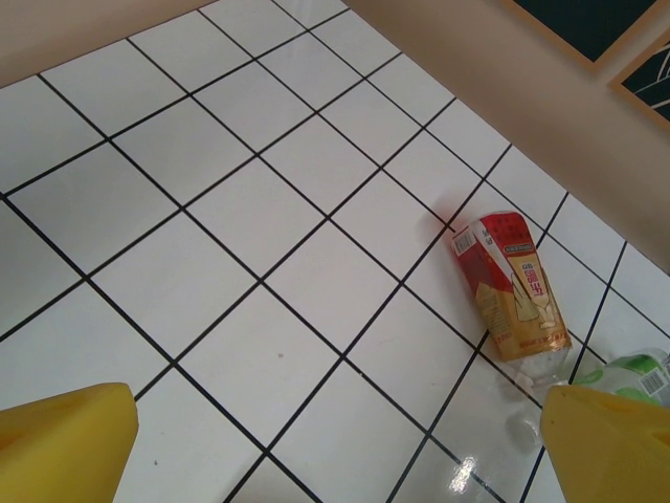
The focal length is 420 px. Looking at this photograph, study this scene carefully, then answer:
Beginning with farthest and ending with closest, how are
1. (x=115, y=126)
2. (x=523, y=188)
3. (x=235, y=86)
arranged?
(x=523, y=188), (x=235, y=86), (x=115, y=126)

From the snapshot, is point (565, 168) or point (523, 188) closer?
point (523, 188)

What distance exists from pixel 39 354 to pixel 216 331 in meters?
0.126

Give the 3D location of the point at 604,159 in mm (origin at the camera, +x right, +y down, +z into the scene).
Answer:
(375, -130, 566)

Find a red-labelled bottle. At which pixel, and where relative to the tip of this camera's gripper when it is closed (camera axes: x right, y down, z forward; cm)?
(513, 299), offset (16.4, 0.7, 28.4)

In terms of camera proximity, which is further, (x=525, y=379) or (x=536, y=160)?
(x=536, y=160)

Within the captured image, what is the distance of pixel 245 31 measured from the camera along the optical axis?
0.505 metres

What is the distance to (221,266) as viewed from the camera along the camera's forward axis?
37.0cm

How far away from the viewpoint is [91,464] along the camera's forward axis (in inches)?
3.11

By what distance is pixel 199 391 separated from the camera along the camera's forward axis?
32.2 centimetres

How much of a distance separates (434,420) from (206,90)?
1.334 feet

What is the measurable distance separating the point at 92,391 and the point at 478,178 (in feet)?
1.661

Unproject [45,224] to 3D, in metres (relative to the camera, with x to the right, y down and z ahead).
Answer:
(-0.239, -0.024, 0.340)

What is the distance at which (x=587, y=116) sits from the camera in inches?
21.51

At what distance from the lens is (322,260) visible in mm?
403

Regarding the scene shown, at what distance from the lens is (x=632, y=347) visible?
1.550ft

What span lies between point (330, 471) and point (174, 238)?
23.5 cm

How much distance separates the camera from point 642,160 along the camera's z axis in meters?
0.540
